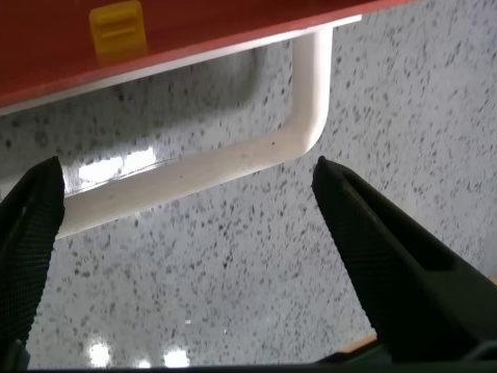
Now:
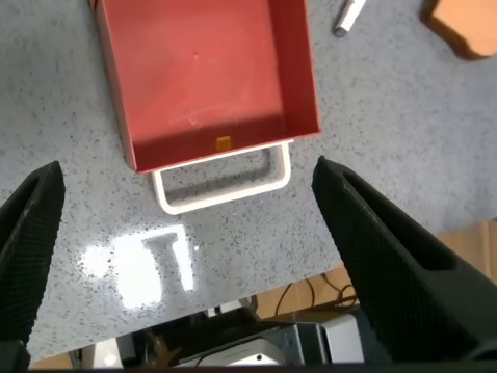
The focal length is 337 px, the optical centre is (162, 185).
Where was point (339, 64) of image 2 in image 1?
[441, 14]
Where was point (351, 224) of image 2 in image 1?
on the gripper
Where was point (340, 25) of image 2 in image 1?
out of view
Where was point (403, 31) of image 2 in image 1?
out of view
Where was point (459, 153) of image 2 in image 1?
out of view
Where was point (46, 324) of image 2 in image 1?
out of view
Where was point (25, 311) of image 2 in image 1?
on the gripper
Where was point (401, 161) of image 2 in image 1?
[481, 191]
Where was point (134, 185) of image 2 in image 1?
out of view
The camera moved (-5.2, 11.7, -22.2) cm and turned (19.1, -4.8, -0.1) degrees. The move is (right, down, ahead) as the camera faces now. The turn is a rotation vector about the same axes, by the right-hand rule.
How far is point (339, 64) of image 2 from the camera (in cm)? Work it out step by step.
In image 1: (441, 14)
Lens distortion: small
With the camera's turn undone = (441, 14) rotated by (-19.1, 4.8, 0.1) degrees = (459, 132)
Parallax in x = 459 − 339 = 120 px
Pixels from centre = 459 − 162 = 297 px
Depth = (focal length × move right − pixels from centre × move ahead) ÷ parallax = (337 × (-5.2) − 297 × (-22.2)) ÷ 120 = (-1752.4 − (-6593.4)) ÷ 120 = 4841 ÷ 120 = 40.3 cm
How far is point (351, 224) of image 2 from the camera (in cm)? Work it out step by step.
In image 1: it moves with the camera, so can't triangulate
Depth ≈ 9.5 cm
